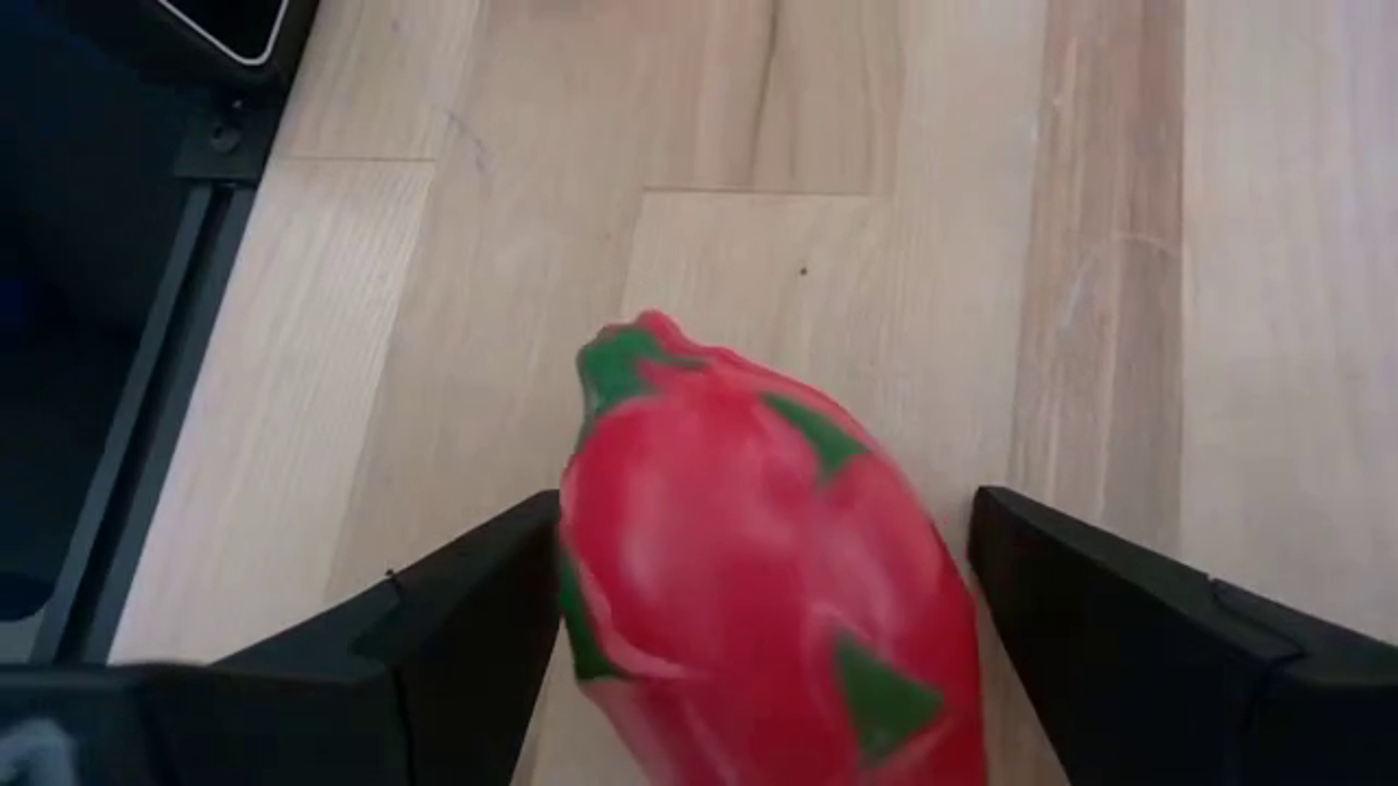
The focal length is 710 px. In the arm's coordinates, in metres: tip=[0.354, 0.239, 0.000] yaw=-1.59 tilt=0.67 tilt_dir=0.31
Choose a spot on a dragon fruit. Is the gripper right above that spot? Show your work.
Dragon fruit: at (752, 590)
Spot straight below the gripper: (768, 517)
Offset right in the image ~ 0.003 m
Offset up in the image ~ -0.011 m
Image right, in the arm's axes = (cos(yaw), sin(yaw)) = (cos(-1.59), sin(-1.59)) = (-0.019, -1.000)
Image up, in the arm's axes = (-sin(yaw), cos(yaw)) = (1.000, -0.019)
Move = offset right * image right + offset up * image up = 0.003 * (-0.019, -1.000) + (-0.011) * (1.000, -0.019) = (-0.011, -0.003) m
Target = tip + move = (0.354, 0.239) + (-0.011, -0.003) = (0.343, 0.236) m
Distance to move = sqrt((-0.011)**2 + (-0.003)**2) = 0.011 m
Lined up (within 0.02 m)? 0.011 < 0.02, so yes
